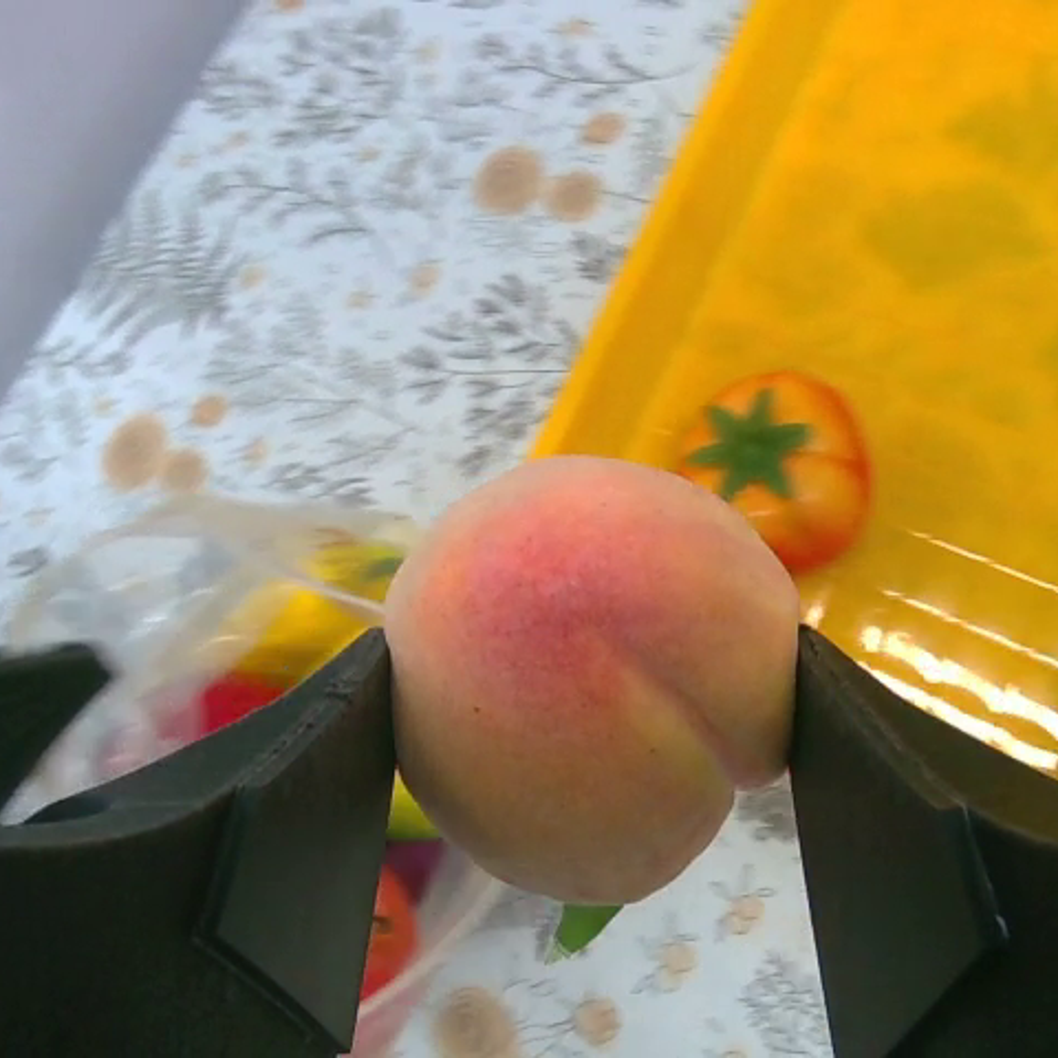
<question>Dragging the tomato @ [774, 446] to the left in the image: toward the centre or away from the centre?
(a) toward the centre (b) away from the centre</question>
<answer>(a)</answer>
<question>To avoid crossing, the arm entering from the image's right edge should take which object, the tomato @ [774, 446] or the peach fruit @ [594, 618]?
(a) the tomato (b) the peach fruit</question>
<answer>(a)</answer>
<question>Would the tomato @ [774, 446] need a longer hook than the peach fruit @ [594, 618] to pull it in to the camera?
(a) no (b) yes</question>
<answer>(b)</answer>
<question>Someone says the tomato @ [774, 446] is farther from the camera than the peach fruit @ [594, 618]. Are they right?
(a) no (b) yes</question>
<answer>(b)</answer>
